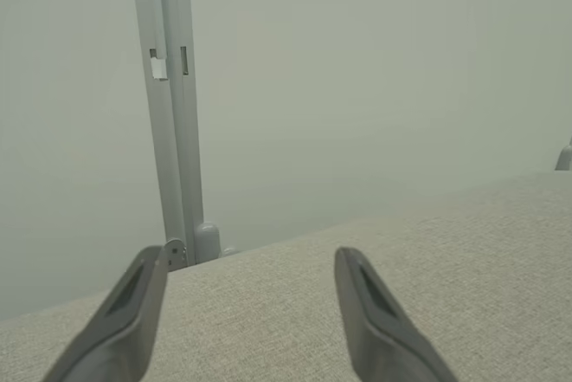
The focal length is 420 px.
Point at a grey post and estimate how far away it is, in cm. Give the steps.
Location: (169, 95)
Endpoints: (148, 105), (197, 99)
Span in pixels = sqrt((197 - 148)^2 + (105 - 99)^2) = 49 px
Physical span ≈ 6.9 cm
Depth = focal length * physical span / span in pixels = 420 * 6.9 / 49 = 59.1 cm
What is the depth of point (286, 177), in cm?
69.9
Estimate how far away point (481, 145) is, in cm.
87.3
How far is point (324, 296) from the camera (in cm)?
28.7
